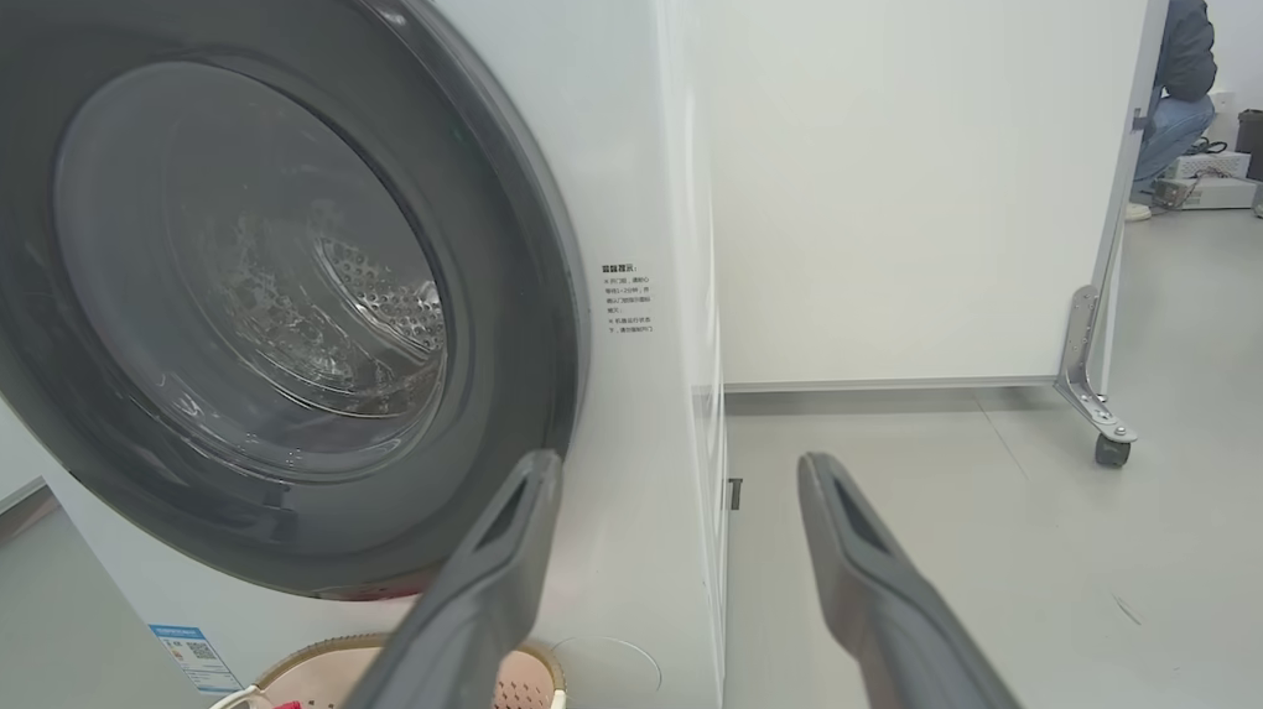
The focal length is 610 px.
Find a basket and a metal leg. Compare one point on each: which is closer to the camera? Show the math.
Basket: pixel (312, 678), depth ~ 51.7 cm
Metal leg: pixel (1116, 441), depth ~ 83.4 cm
Comparison: 51.7 < 83.4
Closer to the camera: basket
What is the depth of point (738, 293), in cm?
95.6
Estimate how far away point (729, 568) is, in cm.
74.3
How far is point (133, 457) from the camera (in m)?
0.395
